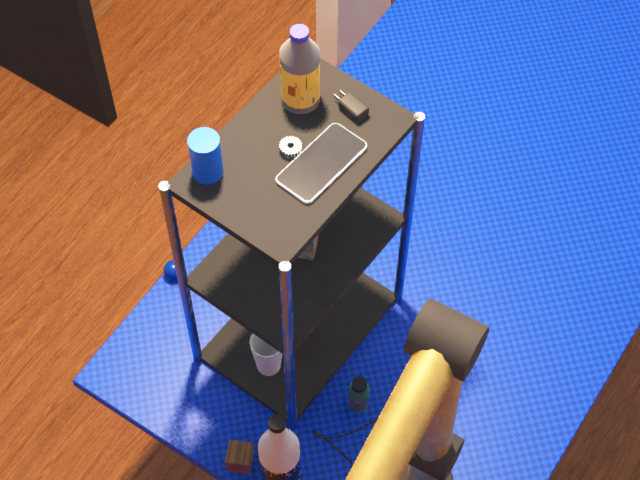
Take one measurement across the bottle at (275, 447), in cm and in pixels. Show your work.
True size ≈ 7.4 cm
Opposite edges: (258, 448), (299, 446)
Size in pixels = √((299 - 258)² + (448 - 446)²) = 41 px
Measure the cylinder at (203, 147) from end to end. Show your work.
True size ≈ 9.4 cm
Opposite edges: (201, 127), (208, 183)
Size in pixels = √((208 - 201)² + (183 - 127)²) = 56 px
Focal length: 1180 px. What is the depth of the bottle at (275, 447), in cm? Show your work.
Distance = focal length × true size / size in pixels = 1180 × 7.4 / 41 = 213.0 cm
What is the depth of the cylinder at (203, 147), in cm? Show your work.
Distance = focal length × true size / size in pixels = 1180 × 9.4 / 56 = 198.1 cm
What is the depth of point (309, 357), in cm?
243.2
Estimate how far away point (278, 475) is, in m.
2.170
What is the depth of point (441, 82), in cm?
283.4
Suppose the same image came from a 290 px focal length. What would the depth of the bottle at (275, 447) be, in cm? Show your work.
Distance = focal length × true size / size in pixels = 290 × 7.4 / 41 = 52.3 cm
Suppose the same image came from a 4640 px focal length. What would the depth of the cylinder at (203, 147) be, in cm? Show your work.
Distance = focal length × true size / size in pixels = 4640 × 9.4 / 56 = 778.9 cm
